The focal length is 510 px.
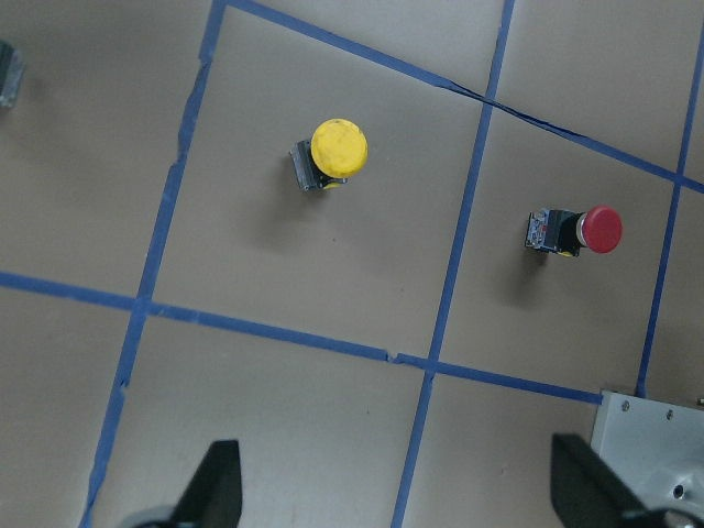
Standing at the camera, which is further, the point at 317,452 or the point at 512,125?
the point at 512,125

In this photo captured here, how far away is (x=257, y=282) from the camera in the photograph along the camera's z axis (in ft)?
1.28

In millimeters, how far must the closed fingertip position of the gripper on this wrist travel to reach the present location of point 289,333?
247

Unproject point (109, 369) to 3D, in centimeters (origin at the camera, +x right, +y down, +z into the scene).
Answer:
(-17.4, 7.6, 35.5)

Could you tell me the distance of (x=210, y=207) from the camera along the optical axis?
377 mm

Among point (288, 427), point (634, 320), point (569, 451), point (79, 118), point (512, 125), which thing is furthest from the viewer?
point (634, 320)

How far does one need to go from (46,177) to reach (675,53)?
0.60m

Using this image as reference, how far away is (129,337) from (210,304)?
2.35 inches

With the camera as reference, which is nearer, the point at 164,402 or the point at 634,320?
the point at 164,402

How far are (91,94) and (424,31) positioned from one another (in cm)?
26.7

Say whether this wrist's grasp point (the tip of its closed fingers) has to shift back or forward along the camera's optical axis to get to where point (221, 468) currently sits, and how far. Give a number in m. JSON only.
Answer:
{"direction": "back", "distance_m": 0.032}

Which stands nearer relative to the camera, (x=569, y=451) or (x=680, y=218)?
(x=569, y=451)

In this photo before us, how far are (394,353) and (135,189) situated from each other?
9.34 inches

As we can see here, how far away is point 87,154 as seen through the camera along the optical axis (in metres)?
0.35

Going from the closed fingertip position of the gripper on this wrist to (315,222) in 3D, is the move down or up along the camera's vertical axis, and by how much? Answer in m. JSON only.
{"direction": "up", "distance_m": 0.090}

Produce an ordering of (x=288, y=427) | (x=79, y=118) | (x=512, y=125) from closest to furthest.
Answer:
(x=79, y=118)
(x=288, y=427)
(x=512, y=125)

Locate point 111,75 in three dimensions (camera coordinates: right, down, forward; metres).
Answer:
(-0.172, -0.129, 0.354)

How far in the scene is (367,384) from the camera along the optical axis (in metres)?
0.42

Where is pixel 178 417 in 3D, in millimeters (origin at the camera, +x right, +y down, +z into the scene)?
(-131, 115, 371)

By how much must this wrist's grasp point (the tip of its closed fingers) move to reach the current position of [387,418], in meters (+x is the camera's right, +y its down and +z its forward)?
(0.014, 0.072, 0.266)

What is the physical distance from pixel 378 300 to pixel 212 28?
245 mm

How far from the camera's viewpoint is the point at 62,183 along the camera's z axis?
0.34 m

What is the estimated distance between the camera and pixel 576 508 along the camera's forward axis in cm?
12.8

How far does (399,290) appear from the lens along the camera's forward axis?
42.9cm

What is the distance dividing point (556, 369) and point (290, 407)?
0.838 ft

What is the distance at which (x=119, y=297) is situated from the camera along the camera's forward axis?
0.36 metres

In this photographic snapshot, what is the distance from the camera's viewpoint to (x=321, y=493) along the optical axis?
16.04 inches
